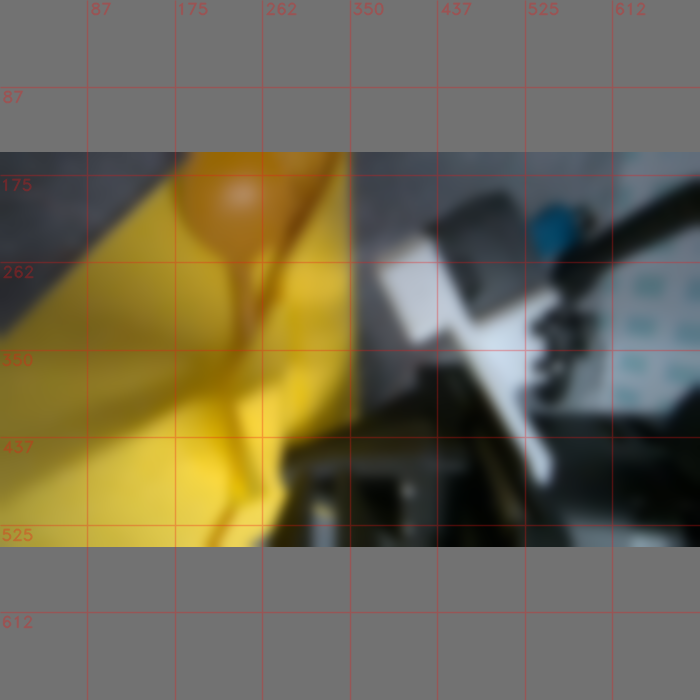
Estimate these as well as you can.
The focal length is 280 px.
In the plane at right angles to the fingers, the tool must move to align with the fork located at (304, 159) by 7 millimeters to the left and 95 millimeters up.
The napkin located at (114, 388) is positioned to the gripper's left.
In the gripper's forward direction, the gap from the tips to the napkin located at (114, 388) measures 23 millimeters.
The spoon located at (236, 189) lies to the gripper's left.
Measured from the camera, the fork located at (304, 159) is 124 millimeters away.
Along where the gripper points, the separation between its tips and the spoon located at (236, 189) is 53 millimeters.
